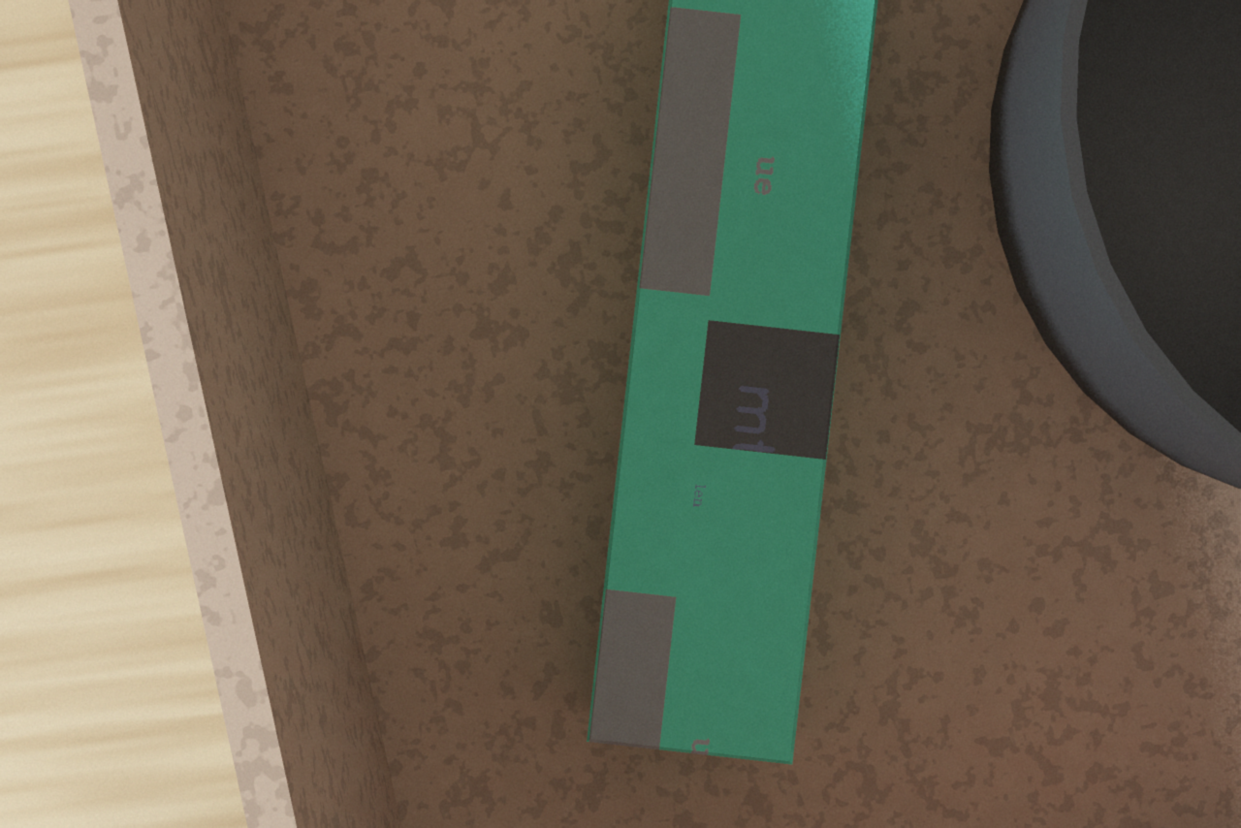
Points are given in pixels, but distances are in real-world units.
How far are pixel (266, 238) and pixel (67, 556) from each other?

91 mm

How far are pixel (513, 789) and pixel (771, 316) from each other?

130 mm

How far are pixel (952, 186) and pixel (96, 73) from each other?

207 mm

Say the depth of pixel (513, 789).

487 mm

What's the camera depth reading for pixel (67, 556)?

490 mm

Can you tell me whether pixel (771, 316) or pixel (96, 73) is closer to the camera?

pixel (96, 73)

